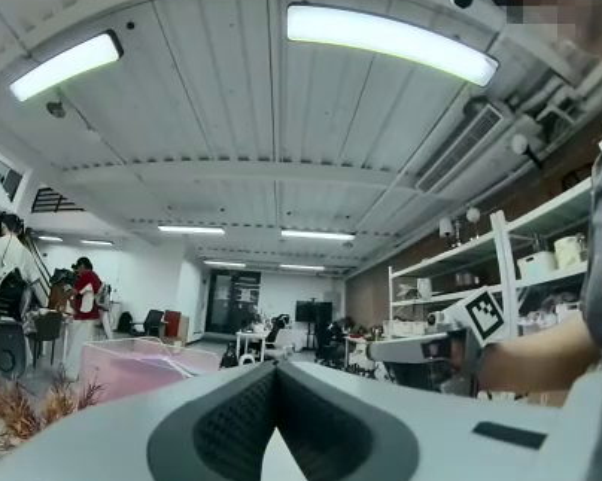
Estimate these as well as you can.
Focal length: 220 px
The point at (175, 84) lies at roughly 147.9 cm from the camera.
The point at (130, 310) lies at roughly 430.9 cm from the camera.
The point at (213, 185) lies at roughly 296.7 cm from the camera.
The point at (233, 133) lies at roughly 208.8 cm from the camera.
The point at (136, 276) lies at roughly 450.7 cm from the camera.
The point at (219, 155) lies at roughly 239.1 cm from the camera.
